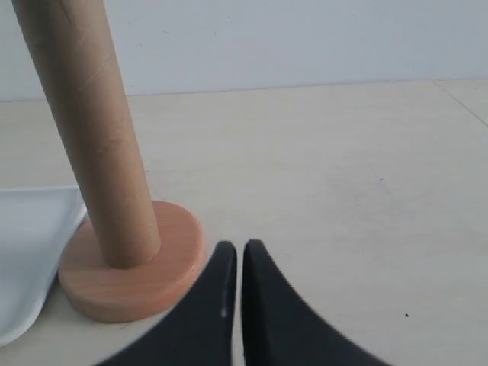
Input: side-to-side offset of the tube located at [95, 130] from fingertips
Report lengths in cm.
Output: left: 9.2
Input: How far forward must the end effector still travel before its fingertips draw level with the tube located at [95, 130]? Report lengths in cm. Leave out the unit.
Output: 13.5
